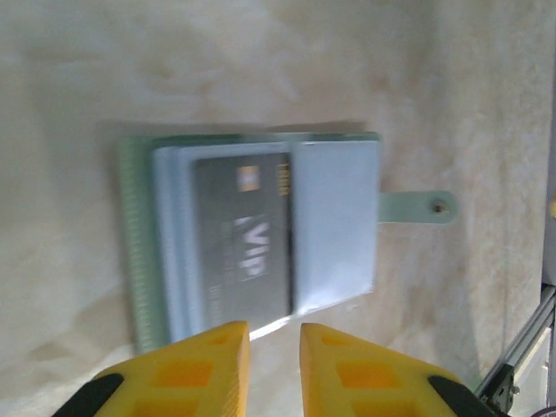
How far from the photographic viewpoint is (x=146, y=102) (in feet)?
0.456

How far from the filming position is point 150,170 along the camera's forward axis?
0.135 meters

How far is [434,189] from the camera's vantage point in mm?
297

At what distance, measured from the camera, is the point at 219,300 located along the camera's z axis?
15.6cm

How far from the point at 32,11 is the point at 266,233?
0.121 m

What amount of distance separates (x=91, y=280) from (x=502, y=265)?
1.483ft

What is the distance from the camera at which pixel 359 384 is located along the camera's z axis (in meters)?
0.072

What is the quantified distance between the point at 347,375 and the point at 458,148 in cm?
29.9

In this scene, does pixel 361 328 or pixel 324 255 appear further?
pixel 361 328

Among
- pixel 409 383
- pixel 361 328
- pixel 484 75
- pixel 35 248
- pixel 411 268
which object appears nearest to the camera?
pixel 409 383

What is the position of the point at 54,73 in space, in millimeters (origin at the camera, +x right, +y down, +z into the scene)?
(-77, -47, 118)

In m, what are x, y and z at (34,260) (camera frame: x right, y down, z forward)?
(-0.086, 0.018, 0.120)

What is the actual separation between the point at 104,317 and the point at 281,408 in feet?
0.413

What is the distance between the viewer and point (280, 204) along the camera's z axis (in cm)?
17.2

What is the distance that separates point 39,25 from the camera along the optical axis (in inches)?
4.50

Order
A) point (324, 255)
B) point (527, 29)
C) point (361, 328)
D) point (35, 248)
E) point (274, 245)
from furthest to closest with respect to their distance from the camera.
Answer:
point (527, 29), point (361, 328), point (324, 255), point (274, 245), point (35, 248)

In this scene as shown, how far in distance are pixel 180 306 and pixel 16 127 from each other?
87 millimetres

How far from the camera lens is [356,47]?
0.214 meters

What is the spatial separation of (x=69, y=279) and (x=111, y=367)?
7.7 centimetres

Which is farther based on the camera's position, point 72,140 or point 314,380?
point 72,140

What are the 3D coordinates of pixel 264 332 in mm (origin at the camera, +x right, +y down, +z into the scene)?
(-7, 63, 176)

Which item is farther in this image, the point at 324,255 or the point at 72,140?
the point at 324,255

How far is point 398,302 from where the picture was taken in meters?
0.279
